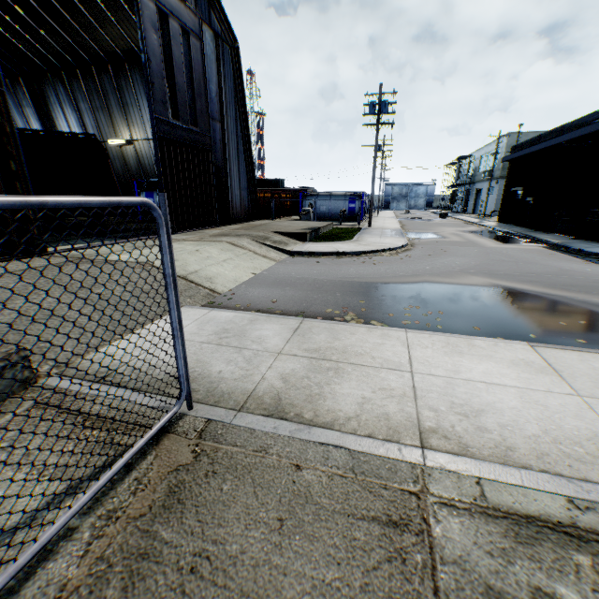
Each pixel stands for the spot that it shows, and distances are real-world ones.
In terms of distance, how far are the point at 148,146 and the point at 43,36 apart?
27.5 ft

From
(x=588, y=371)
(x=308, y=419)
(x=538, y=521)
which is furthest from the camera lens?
(x=588, y=371)

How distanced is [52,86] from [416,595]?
113 feet

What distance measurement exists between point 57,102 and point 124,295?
28302mm

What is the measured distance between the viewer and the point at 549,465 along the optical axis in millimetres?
2584

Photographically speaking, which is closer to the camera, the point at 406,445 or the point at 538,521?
the point at 538,521

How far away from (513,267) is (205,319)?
11340 millimetres

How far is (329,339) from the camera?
490cm

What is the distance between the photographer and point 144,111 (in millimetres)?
22453

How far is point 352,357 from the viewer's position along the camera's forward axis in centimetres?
435

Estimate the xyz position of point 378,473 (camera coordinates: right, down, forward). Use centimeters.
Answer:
(66, 145, 251)

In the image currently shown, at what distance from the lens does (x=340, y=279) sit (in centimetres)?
937

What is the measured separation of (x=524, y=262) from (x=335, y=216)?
74.2 ft

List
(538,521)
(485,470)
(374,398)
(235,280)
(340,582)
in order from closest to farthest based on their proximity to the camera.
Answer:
1. (340,582)
2. (538,521)
3. (485,470)
4. (374,398)
5. (235,280)

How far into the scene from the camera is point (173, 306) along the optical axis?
280cm

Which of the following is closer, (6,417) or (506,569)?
(506,569)

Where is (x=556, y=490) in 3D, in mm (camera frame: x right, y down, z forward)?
(2024, 1508, 2359)

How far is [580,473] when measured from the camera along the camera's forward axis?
99.0 inches

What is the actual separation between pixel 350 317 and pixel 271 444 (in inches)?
153

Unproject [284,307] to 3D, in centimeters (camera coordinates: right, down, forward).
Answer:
(-34, 18, 692)

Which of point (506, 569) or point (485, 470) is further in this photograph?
point (485, 470)

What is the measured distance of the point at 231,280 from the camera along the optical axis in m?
8.87

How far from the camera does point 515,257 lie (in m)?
13.0
